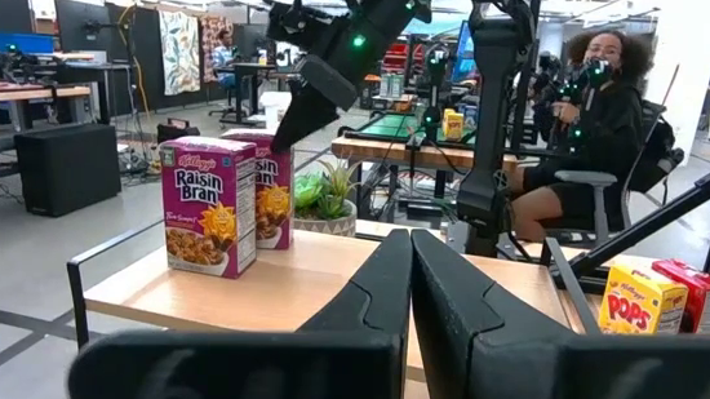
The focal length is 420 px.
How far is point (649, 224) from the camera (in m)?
0.631
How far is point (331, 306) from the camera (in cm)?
6.4
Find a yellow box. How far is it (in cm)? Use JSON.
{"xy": [644, 297], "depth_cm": 49.1}
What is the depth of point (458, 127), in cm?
180.3
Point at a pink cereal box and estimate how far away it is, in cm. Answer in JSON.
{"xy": [208, 164], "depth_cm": 36.4}
